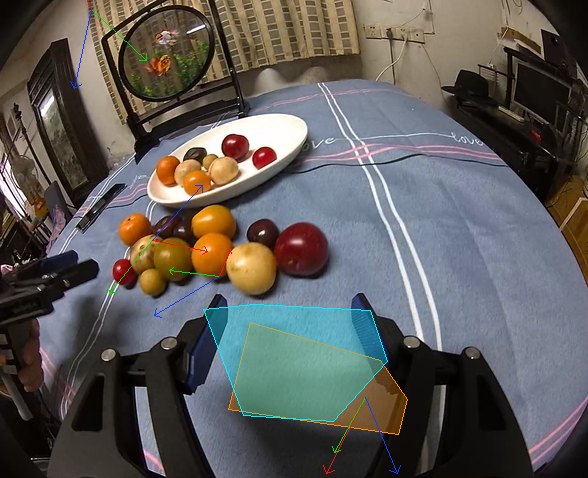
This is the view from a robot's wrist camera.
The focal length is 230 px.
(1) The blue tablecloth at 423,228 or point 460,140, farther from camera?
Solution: point 460,140
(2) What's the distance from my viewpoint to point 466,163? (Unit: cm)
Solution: 20.7 cm
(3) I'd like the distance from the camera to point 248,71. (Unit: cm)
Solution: 92.0 cm
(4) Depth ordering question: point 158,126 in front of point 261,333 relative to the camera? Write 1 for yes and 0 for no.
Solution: 0
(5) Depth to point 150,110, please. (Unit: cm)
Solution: 98.0 cm
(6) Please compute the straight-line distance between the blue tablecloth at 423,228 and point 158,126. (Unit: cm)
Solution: 70.5 cm
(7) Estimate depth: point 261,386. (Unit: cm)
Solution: 11.7 cm
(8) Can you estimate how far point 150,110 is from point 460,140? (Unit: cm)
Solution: 144.4 cm
